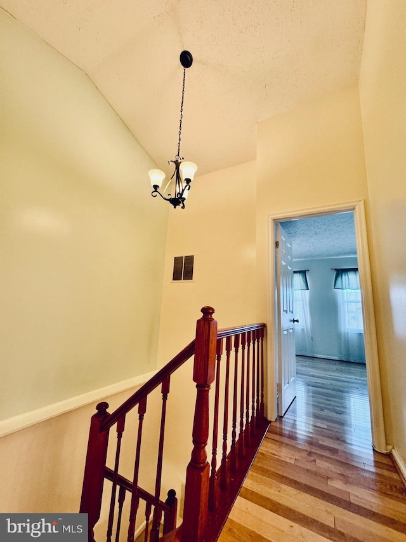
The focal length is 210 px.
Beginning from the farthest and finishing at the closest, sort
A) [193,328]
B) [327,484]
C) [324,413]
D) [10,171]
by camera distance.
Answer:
[193,328] → [324,413] → [10,171] → [327,484]

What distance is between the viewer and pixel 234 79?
245 cm

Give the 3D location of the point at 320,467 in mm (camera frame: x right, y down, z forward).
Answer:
(832, 1390, 1515)

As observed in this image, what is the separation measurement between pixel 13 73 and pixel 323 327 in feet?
23.6

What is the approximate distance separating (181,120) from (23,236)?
2.45 meters

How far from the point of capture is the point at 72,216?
2.42m

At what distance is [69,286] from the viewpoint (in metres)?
2.37

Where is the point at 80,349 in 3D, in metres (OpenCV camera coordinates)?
(-1.41, 0.90, 2.46)

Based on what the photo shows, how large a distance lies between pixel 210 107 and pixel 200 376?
314 cm

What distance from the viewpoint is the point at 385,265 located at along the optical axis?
166 centimetres

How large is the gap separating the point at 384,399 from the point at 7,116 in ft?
13.1

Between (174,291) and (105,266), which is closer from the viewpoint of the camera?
(105,266)

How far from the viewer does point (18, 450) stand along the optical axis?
190 centimetres

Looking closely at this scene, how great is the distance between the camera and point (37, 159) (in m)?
2.12

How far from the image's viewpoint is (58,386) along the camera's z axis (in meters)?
2.23

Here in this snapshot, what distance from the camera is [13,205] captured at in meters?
1.94

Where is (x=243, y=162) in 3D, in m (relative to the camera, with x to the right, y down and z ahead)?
(0.63, -1.70, 3.36)

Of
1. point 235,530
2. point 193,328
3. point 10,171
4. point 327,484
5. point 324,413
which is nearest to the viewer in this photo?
point 235,530

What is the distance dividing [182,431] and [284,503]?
2217 millimetres

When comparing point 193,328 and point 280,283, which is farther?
point 193,328

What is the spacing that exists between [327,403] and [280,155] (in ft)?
10.1

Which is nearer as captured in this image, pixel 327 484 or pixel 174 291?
pixel 327 484

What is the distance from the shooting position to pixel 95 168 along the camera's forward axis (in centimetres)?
270
